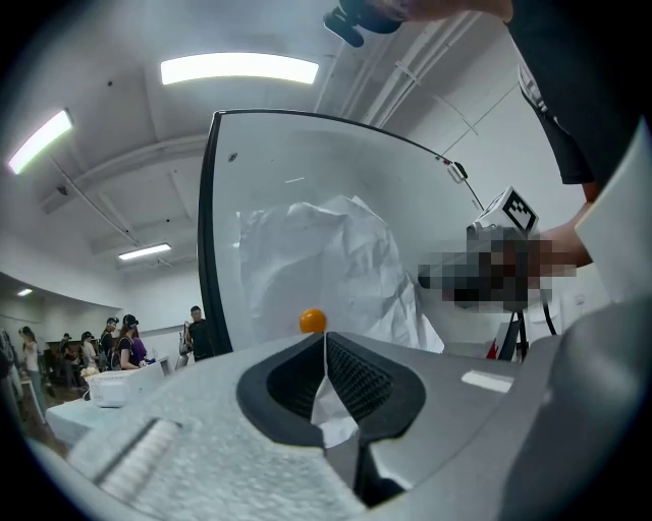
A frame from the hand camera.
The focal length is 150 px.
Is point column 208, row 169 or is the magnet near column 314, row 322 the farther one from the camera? Point column 208, row 169
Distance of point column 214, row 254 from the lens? 0.160 m
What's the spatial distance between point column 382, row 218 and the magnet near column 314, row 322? 0.217 m
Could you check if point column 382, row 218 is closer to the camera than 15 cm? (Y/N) N
